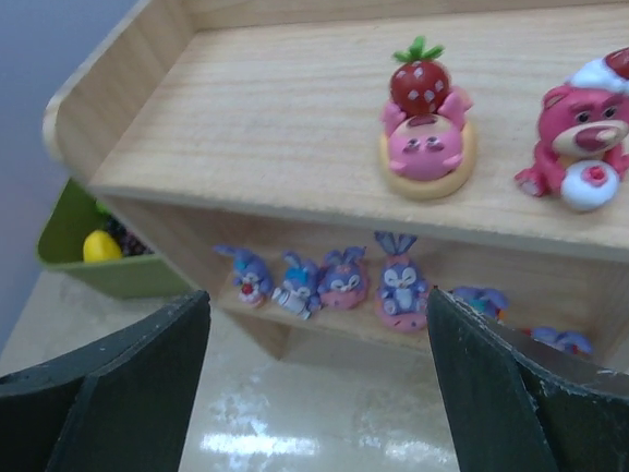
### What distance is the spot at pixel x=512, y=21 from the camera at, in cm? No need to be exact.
Its depth is about 29 centimetres.

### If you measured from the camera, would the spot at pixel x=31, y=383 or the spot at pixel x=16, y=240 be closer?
Going with the spot at pixel x=31, y=383.

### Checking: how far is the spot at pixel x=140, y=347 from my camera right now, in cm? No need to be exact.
I'd estimate 9 centimetres.

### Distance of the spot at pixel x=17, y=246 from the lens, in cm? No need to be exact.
About 93 centimetres.

